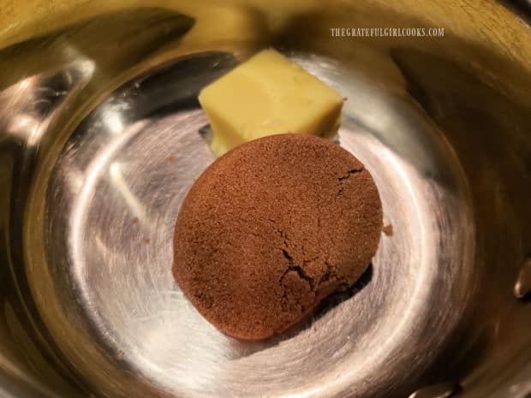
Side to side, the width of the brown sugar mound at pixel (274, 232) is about 6 centimetres.
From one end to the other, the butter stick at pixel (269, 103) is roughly 5 centimetres.
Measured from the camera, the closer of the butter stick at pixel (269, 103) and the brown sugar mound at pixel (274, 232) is the brown sugar mound.
